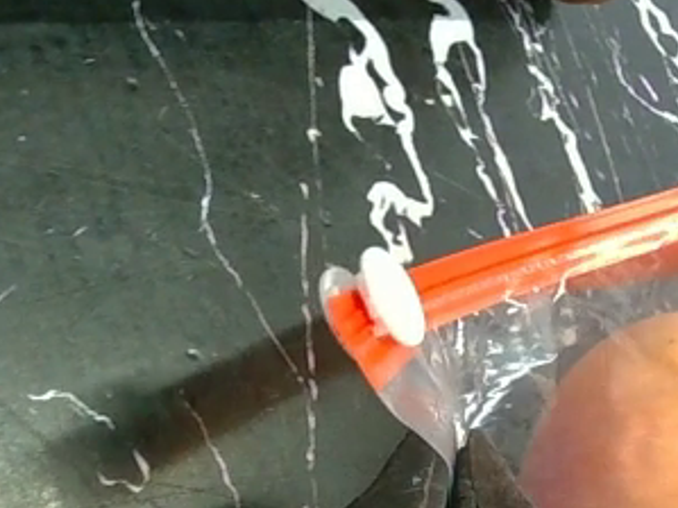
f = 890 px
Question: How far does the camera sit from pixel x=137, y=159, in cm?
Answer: Roughly 17.3 cm.

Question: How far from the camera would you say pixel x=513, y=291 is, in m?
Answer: Roughly 0.154 m.

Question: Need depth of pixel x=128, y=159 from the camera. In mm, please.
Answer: Roughly 171 mm.

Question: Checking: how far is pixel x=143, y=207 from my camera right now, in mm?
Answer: Roughly 169 mm.

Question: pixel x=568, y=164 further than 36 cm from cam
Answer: No.

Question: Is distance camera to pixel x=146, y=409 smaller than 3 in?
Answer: No.

